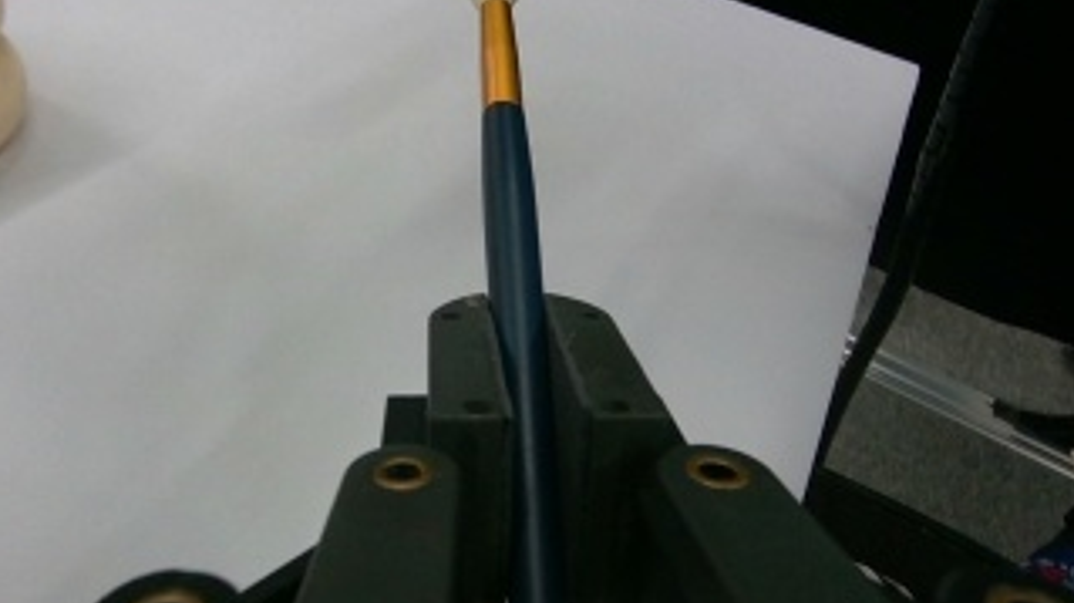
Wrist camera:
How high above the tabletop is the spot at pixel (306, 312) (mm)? Its height is 0 mm.
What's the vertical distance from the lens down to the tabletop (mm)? It's 183 mm up.
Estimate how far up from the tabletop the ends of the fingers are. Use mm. The drop is 98 mm.
